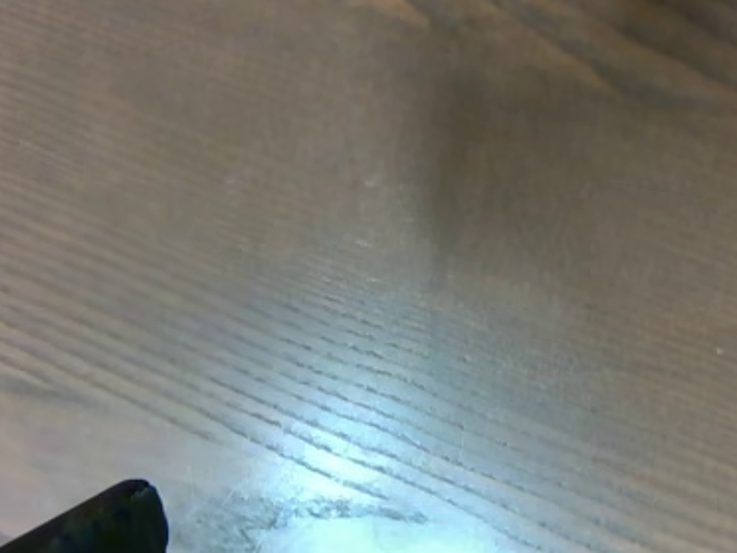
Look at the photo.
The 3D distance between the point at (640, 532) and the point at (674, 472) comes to 2.7 centimetres.
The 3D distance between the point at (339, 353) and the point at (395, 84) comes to 10.6 centimetres.
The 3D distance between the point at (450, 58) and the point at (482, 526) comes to 18.3 centimetres.
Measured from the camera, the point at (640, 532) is 24.1 centimetres away.
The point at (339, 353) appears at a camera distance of 25.7 centimetres.
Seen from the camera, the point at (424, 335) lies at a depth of 25.1 centimetres.
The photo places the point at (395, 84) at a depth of 24.9 centimetres.
